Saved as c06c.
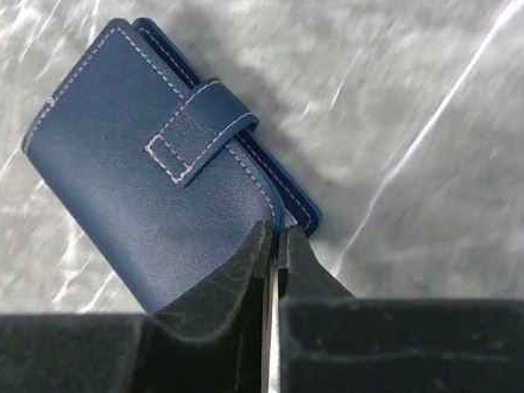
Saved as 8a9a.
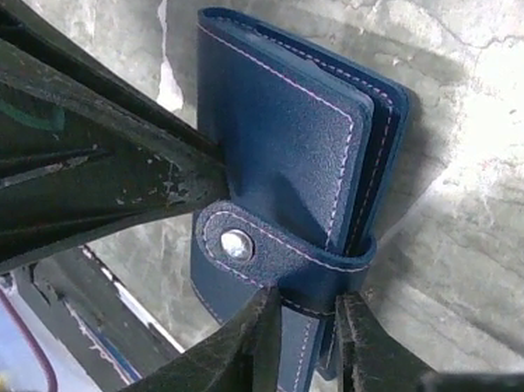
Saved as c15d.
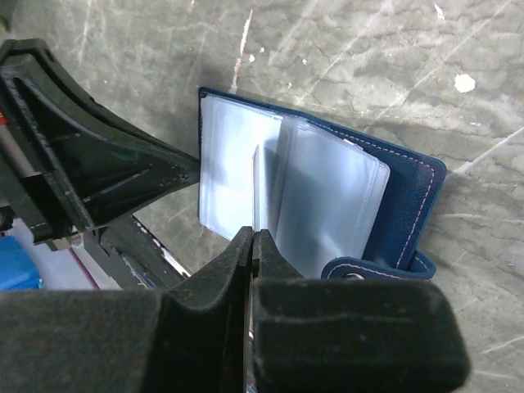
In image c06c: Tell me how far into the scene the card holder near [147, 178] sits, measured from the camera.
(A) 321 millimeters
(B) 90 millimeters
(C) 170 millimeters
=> C
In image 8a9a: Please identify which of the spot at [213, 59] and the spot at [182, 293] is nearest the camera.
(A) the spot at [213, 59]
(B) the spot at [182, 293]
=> A
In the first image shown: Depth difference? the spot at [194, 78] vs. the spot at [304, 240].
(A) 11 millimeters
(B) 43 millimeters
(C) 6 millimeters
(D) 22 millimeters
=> B
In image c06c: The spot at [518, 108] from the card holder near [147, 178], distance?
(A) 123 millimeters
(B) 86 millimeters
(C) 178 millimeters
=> A
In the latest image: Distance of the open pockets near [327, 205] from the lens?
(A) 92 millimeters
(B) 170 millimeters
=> B
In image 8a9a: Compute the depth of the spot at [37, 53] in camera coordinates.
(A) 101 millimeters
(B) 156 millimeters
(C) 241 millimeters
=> B
